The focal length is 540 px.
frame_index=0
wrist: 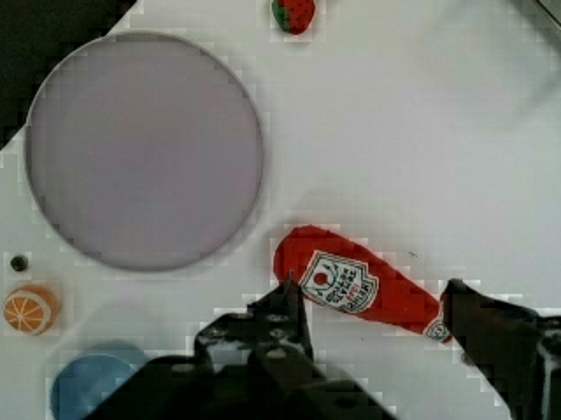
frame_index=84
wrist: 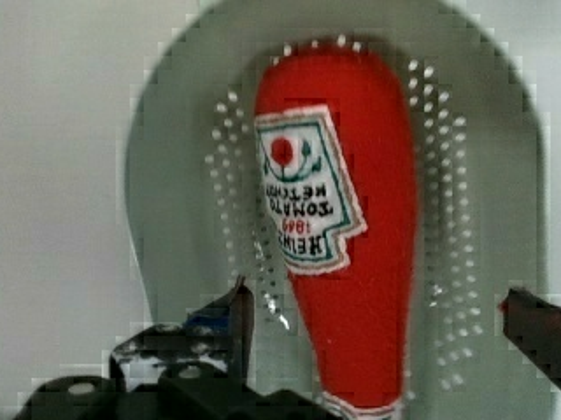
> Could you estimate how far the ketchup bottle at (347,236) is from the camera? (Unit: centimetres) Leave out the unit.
22.0
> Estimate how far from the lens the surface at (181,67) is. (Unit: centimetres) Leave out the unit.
24.7
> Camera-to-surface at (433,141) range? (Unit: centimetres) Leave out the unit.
25.3
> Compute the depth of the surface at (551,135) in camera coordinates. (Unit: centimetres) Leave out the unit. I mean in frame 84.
24.9
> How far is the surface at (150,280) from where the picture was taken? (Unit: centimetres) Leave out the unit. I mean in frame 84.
26.9
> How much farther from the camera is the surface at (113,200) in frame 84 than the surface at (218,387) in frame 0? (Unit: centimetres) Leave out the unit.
15.8
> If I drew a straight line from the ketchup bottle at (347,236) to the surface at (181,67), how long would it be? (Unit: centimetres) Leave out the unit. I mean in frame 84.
10.9
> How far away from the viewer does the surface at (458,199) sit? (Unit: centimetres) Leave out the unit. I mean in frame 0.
53.7
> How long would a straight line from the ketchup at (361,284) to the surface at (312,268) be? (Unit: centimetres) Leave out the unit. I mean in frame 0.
4.9
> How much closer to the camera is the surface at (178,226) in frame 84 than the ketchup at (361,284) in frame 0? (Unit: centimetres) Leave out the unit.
25.1
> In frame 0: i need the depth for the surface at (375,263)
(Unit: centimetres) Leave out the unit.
51.9
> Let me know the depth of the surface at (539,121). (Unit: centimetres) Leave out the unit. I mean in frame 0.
54.1
